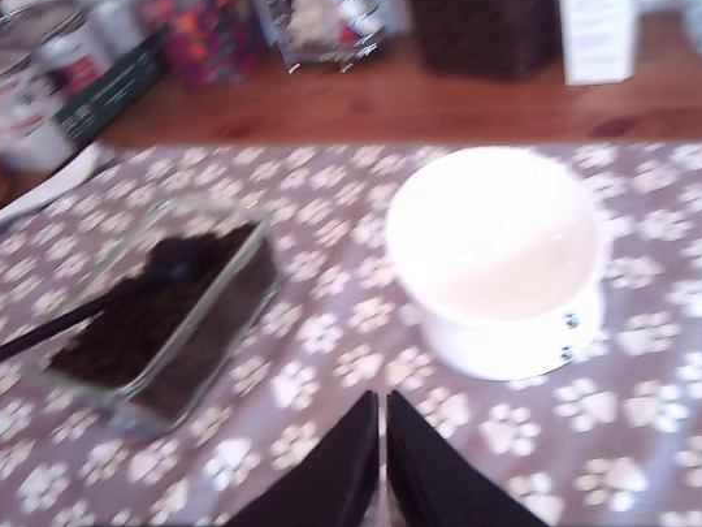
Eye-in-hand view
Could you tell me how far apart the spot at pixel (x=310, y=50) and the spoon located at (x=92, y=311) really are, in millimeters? Approximately 465 millimeters
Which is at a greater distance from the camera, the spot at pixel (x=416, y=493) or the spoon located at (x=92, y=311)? The spoon located at (x=92, y=311)
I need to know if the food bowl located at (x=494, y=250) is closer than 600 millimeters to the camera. Yes
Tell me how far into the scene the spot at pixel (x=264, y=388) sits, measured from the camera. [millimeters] Approximately 403 millimeters
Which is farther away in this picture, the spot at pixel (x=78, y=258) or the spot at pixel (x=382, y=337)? The spot at pixel (x=78, y=258)
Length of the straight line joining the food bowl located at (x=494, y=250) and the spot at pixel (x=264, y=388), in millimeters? Approximately 181 millimeters
